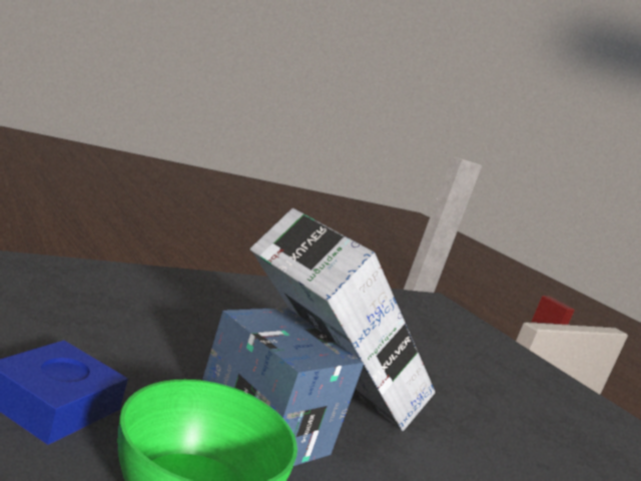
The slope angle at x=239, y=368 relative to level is 90°.
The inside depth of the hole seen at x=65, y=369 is 0.003 meters.
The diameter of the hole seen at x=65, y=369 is 0.030 meters.
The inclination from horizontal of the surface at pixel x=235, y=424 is 71°.
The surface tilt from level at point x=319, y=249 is 50°.
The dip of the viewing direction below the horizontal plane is 13°.
